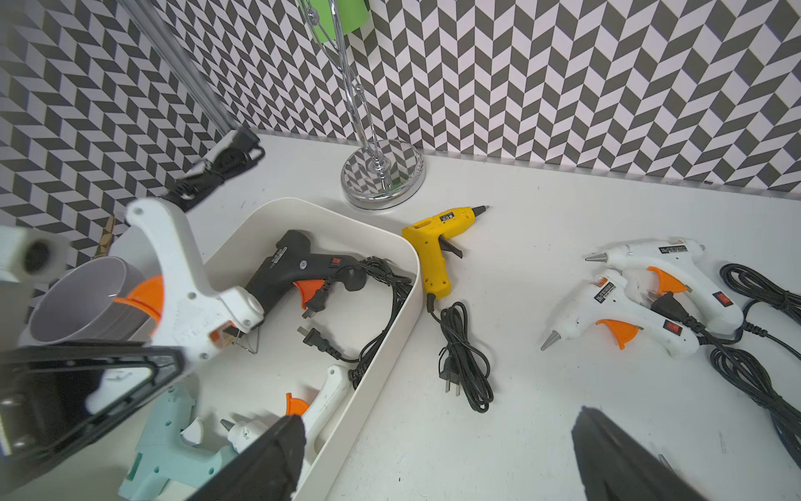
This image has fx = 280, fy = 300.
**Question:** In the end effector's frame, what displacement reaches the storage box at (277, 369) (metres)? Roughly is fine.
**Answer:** Left 0.17 metres; down 0.17 metres; forward 0.18 metres

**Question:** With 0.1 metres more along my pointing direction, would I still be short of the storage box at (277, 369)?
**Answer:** Yes

